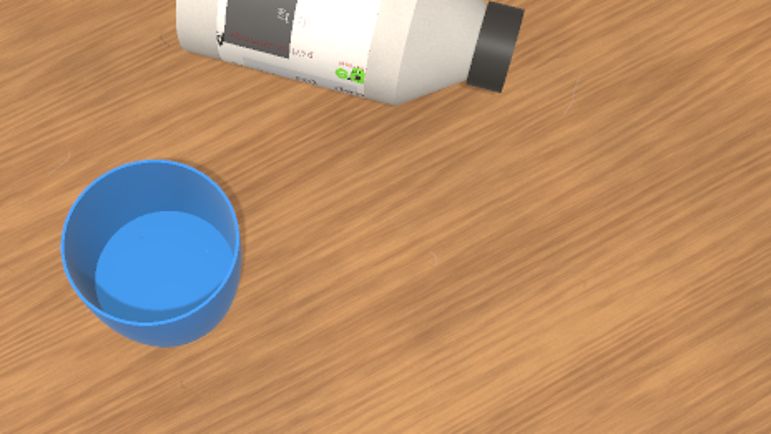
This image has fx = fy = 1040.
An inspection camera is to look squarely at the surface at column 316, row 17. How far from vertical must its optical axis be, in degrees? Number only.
43
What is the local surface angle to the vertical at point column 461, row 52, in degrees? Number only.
33
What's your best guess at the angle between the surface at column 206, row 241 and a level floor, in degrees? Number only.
0
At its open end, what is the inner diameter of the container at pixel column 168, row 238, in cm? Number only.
5.6
